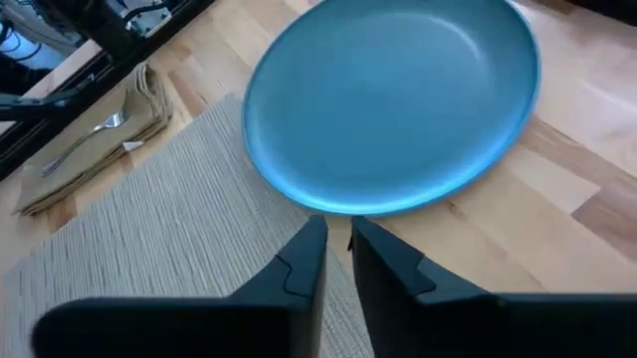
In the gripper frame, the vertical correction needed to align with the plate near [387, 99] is 2.0 centimeters up.
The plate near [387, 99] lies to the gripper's right.
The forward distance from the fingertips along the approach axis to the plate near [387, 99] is 21.0 centimeters.
